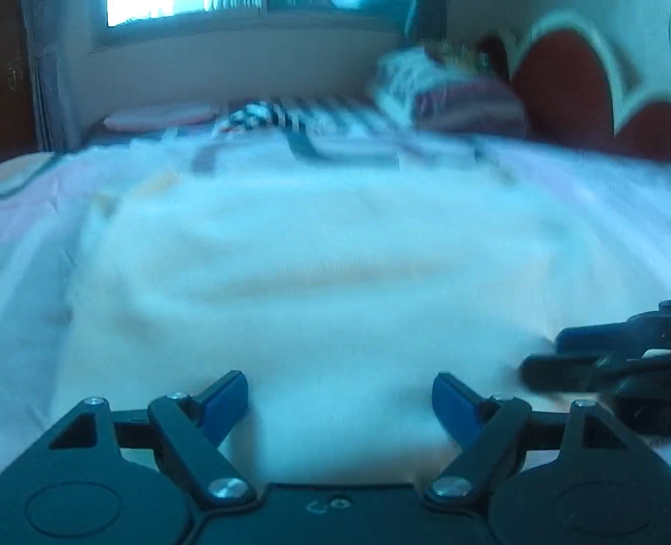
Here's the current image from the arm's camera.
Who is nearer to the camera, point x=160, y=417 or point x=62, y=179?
point x=160, y=417
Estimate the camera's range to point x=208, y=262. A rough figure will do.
22 centimetres
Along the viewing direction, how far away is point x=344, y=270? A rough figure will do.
23 centimetres
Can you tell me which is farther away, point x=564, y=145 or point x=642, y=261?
point x=564, y=145
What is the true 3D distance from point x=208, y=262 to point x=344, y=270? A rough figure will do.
8 centimetres
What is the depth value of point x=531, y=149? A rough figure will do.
50 centimetres
